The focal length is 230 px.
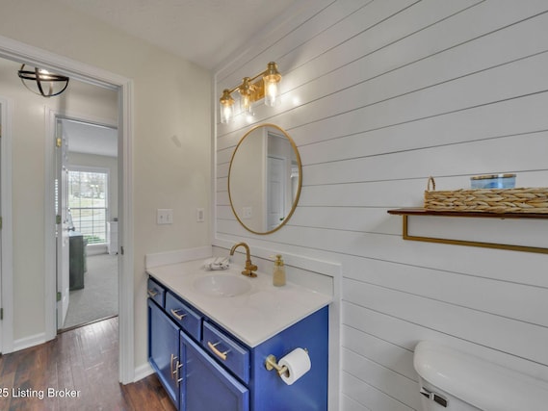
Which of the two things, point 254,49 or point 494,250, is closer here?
point 494,250

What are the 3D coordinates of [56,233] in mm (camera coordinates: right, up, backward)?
(-2004, -259, -2235)

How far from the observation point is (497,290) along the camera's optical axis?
755 millimetres

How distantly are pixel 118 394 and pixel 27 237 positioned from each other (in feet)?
5.12

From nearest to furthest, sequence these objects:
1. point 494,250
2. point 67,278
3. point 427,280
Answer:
point 494,250, point 427,280, point 67,278

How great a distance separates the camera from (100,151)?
5120 millimetres

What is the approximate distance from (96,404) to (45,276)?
128cm

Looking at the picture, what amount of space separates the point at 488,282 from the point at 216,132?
6.45 feet

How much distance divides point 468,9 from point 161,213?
1.99 metres

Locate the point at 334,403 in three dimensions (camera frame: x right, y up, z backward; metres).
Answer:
(0.31, -1.01, -1.19)

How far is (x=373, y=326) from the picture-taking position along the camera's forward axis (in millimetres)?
1055

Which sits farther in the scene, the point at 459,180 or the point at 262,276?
the point at 262,276

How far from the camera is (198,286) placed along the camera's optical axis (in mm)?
1517

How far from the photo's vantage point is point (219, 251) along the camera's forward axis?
6.59 feet

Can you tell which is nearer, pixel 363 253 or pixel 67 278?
pixel 363 253

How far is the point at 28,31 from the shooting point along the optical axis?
135 cm

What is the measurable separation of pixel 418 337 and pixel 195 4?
6.75ft

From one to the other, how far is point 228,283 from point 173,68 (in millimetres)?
1694

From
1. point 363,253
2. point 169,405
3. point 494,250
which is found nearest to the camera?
point 494,250

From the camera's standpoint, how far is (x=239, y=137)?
70.6 inches

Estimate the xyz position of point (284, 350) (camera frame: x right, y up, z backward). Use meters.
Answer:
(0.05, -0.61, -0.98)

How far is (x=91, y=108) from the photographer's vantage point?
2337mm

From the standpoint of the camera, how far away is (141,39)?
1.72 meters
